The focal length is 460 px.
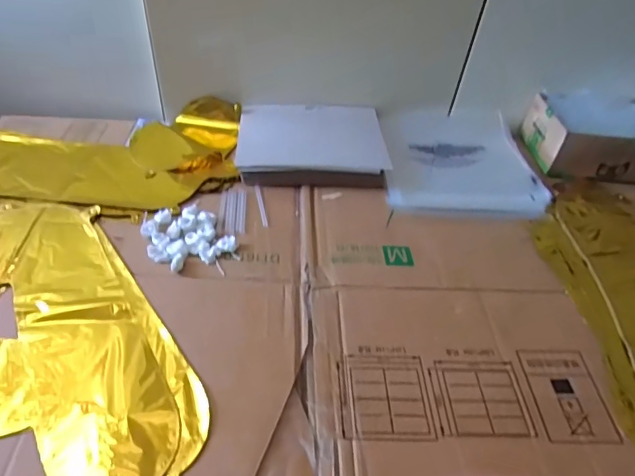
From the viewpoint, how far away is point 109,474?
13.74 inches

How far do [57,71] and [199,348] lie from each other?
60.2 cm

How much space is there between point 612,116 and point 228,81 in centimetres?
61.6

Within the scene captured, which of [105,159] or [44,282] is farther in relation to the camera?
[105,159]

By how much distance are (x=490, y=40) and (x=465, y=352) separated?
24.81 inches

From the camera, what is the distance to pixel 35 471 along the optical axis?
349 mm

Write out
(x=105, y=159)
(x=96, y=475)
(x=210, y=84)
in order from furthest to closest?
(x=210, y=84) → (x=105, y=159) → (x=96, y=475)

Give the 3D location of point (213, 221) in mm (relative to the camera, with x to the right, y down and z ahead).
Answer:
(-128, -20, 563)

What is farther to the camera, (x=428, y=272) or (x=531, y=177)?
(x=531, y=177)

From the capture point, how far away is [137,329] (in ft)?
1.46

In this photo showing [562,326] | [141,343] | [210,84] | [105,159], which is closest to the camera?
[141,343]

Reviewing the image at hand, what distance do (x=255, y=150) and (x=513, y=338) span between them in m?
0.40

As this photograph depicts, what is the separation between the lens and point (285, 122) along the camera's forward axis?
70.8 cm

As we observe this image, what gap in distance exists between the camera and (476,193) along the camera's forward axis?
67.5cm

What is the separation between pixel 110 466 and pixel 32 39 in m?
0.70

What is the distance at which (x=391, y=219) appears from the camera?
2.007 feet

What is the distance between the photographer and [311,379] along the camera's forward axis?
0.44 metres

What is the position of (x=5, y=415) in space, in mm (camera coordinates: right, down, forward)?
(-266, 152, 376)

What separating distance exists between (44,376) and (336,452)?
0.27 m

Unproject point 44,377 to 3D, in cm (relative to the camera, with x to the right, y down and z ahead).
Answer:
(-24.7, 12.7, 40.3)

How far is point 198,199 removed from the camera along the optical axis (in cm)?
59.8

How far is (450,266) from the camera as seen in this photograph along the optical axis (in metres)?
0.57
